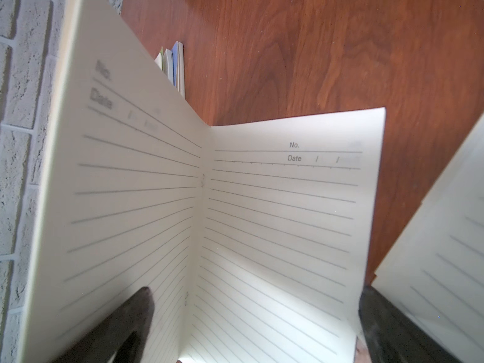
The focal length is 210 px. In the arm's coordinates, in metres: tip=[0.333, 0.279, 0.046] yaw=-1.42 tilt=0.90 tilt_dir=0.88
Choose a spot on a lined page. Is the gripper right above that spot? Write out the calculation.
Lined page: at (290, 180)
Going straight down, the gripper lands at: (297, 282)
Gap right in the picture ≈ -0.003 m
Gap up in the picture ≈ 0.056 m
Picture right, in the arm's axes = (cos(yaw), sin(yaw)) = (cos(-1.42), sin(-1.42)) = (0.150, -0.989)
Picture up, in the arm's axes = (-sin(yaw), cos(yaw)) = (0.989, 0.150)
Move = gap right × picture right + gap up × picture up = -0.003 × (0.150, -0.989) + 0.056 × (0.989, 0.150) = (0.055, 0.011) m
New position = tip + move = (0.333, 0.279) + (0.055, 0.011) = (0.388, 0.290) m
Length of the move = √(0.055² + 0.011²) = 0.056 m
Lined up (within 0.02 m)? 0.056 ≥ 0.02, so no
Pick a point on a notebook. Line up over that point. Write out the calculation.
Notebook: at (227, 217)
Going straight down, the gripper lands at: (297, 282)
Gap right in the picture ≈ -0.061 m
Gap up in the picture ≈ 0.034 m
Picture right, in the arm's axes = (cos(yaw), sin(yaw)) = (cos(-1.42), sin(-1.42)) = (0.150, -0.989)
Picture up, in the arm's axes = (-sin(yaw), cos(yaw)) = (0.989, 0.150)
Move = gap right × picture right + gap up × picture up = -0.061 × (0.150, -0.989) + 0.034 × (0.989, 0.150) = (0.024, 0.065) m
New position = tip + move = (0.333, 0.279) + (0.024, 0.065) = (0.357, 0.344) m
Length of the move = √(0.024² + 0.065²) = 0.069 m
Already lined up (within 0.02 m)? 0.069 ≥ 0.02, so no
